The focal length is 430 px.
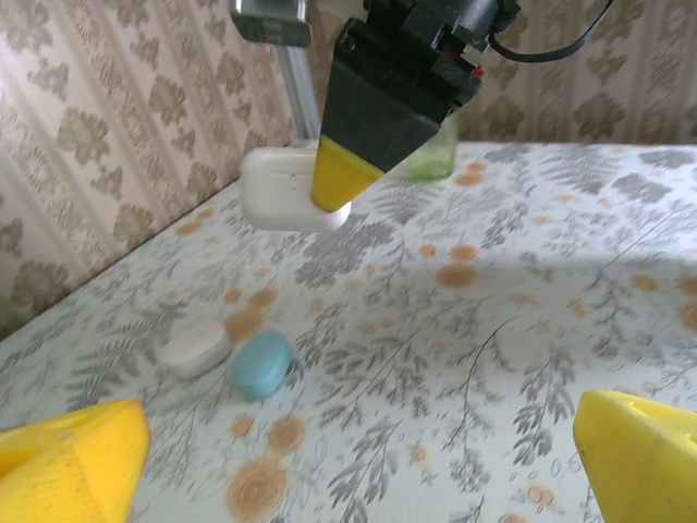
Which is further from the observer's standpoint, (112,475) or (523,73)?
(523,73)

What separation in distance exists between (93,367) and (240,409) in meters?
0.18

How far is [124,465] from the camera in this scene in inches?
3.38

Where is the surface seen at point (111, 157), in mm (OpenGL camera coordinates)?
(-329, 143, -575)

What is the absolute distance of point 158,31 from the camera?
60.6 centimetres

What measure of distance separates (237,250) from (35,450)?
1.624 ft

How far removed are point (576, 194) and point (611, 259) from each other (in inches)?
5.28

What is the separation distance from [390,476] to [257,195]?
0.20m

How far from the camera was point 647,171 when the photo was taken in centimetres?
52.2

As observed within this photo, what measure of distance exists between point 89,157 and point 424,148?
443 millimetres

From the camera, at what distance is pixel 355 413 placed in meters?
0.32

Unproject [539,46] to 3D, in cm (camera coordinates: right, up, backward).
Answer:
(27.7, 31.8, -62.0)

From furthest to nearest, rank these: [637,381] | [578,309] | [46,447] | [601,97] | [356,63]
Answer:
1. [601,97]
2. [578,309]
3. [637,381]
4. [356,63]
5. [46,447]

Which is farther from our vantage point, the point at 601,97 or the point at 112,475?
the point at 601,97

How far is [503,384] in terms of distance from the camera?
314 millimetres

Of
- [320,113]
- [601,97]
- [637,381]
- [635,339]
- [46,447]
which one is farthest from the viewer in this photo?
[320,113]

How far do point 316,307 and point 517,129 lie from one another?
1.621 ft

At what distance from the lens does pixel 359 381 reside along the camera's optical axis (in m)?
0.34

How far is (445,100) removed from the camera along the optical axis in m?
0.20

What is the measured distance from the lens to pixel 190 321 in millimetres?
445

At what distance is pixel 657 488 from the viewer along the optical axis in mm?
70

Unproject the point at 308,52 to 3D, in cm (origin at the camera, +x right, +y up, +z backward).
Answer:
(-8.4, 40.3, -81.4)

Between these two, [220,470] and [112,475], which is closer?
[112,475]
